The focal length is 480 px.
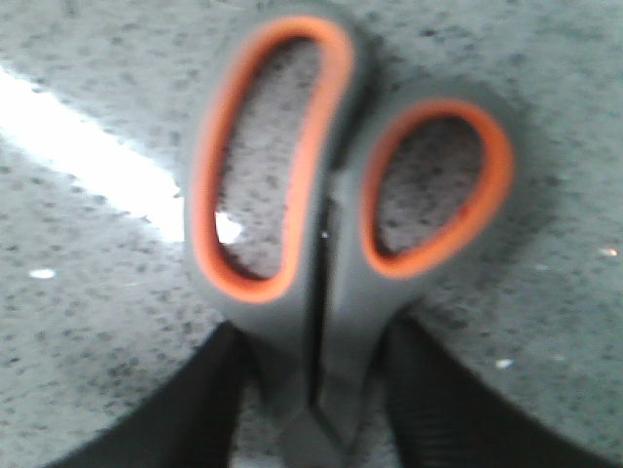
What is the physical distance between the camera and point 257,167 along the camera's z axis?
0.116m

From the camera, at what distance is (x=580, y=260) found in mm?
125

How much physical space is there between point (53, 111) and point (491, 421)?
113mm

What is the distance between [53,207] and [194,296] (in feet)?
0.132

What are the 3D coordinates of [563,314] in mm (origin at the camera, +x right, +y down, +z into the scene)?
(65, 24, 127)

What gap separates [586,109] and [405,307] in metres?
0.066

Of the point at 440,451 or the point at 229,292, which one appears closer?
the point at 440,451

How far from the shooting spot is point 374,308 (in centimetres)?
11.1

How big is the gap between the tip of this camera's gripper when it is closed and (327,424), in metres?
0.018

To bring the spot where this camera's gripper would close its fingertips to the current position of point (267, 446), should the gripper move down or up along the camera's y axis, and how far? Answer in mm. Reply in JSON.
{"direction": "down", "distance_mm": 27}

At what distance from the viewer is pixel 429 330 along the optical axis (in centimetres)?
12.6

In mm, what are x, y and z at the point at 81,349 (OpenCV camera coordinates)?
(-60, 32, 123)

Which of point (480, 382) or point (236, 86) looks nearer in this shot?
point (480, 382)

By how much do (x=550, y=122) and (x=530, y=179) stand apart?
1.5cm

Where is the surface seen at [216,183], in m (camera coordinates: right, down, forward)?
(-0.024, -0.010, 0.116)

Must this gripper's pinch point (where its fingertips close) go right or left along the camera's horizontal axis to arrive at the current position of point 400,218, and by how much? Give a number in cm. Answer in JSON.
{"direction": "right", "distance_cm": 2.0}

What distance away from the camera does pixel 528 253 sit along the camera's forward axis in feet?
0.405

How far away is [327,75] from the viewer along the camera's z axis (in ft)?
0.364

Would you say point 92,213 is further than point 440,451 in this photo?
Yes

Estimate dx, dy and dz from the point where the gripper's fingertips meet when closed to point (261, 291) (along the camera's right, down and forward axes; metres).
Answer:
(-0.013, -0.017, -0.009)

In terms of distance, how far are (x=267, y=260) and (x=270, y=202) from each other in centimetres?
1.5

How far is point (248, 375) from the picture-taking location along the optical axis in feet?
0.379

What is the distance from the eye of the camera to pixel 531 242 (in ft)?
0.403

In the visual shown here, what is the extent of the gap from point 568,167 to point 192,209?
94mm

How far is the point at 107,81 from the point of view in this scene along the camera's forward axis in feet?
0.372
